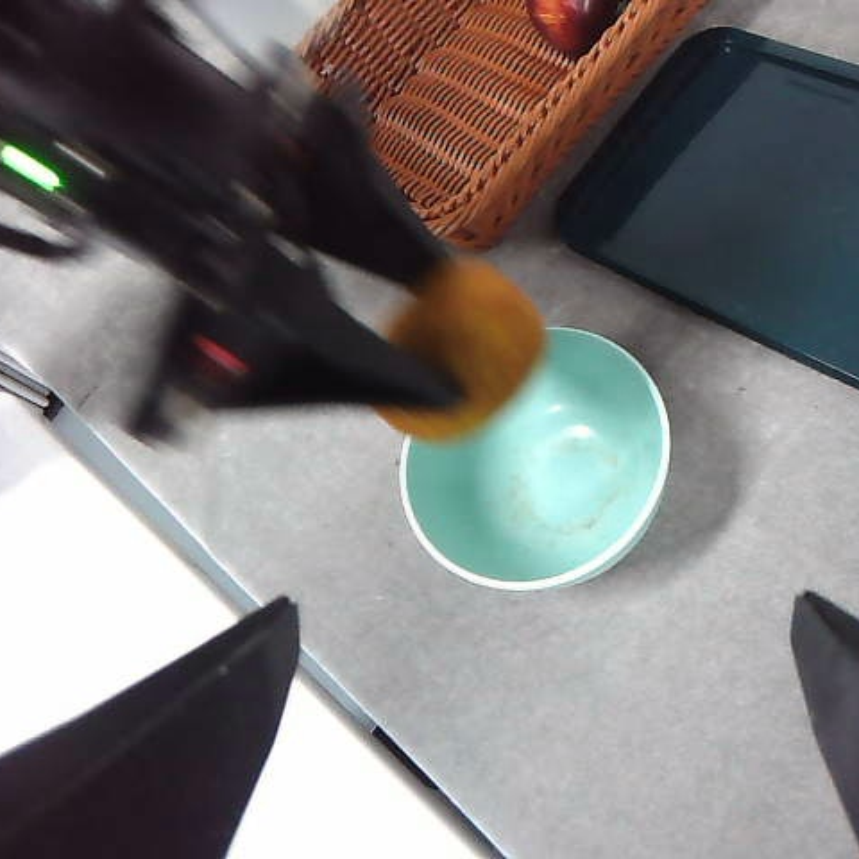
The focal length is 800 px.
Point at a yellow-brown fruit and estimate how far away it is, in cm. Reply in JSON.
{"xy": [467, 346], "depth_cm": 26.0}
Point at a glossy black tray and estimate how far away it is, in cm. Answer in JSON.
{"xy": [854, 215], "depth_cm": 39.9}
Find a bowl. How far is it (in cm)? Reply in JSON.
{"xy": [539, 464], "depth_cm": 39.7}
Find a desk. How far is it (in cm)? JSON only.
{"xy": [818, 557], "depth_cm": 34.2}
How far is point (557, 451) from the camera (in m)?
0.397
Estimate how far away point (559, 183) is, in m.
0.467
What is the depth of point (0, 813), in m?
0.070
